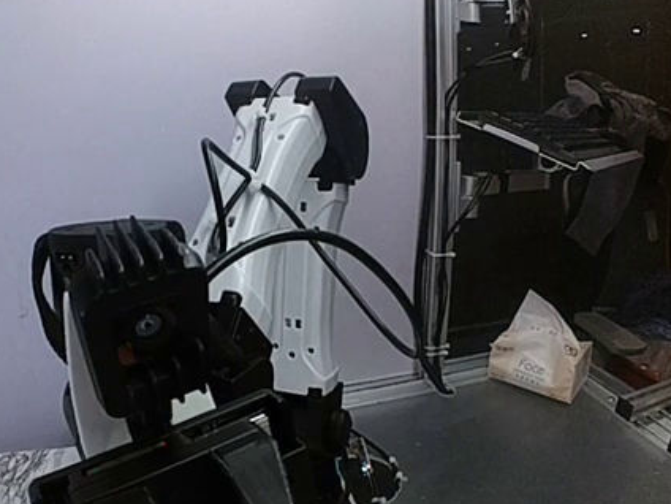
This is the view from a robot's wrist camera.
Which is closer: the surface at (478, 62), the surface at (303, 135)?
The surface at (303, 135)

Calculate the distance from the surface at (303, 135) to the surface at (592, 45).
Around 194.6 centimetres

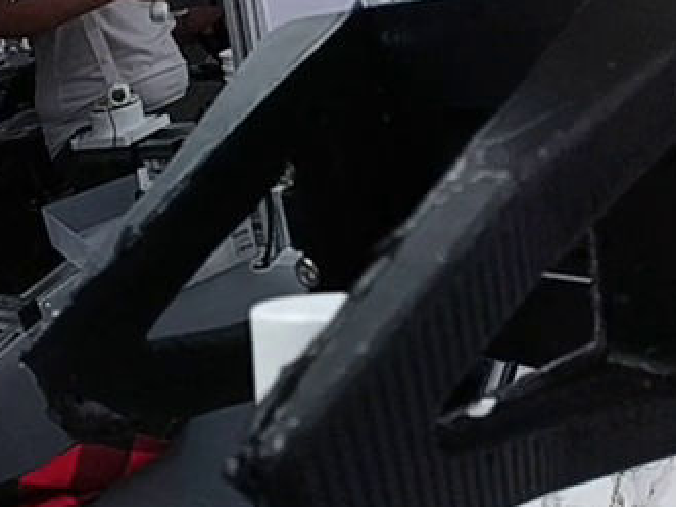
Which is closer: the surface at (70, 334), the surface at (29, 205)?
The surface at (70, 334)

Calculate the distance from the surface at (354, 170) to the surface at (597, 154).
Around 6.1 centimetres

